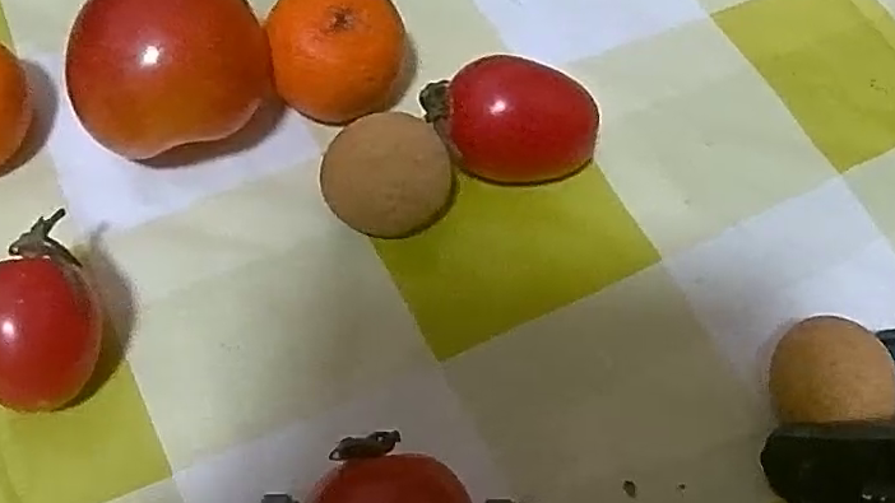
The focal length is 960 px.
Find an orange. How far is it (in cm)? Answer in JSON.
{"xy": [335, 32], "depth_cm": 19.6}
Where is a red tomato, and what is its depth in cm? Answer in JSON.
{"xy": [31, 325], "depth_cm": 16.1}
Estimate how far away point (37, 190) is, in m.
0.201
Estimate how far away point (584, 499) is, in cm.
17.6
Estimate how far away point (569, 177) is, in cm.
21.1
